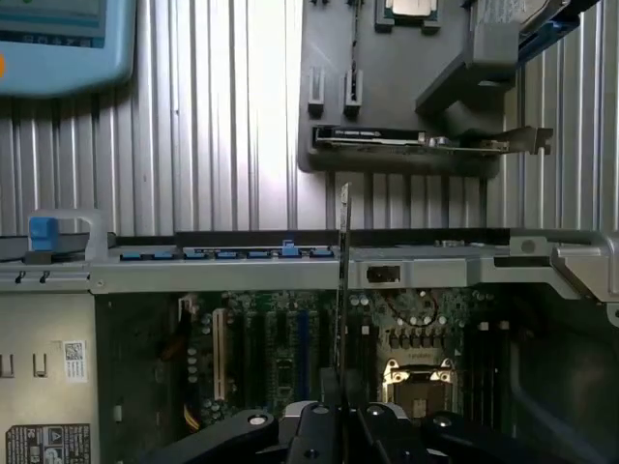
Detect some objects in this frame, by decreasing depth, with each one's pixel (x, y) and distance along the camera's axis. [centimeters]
1. green computer motherboard: [268, 351]; 38.0 cm
2. light blue electronic device: [48, 47]; 34.5 cm

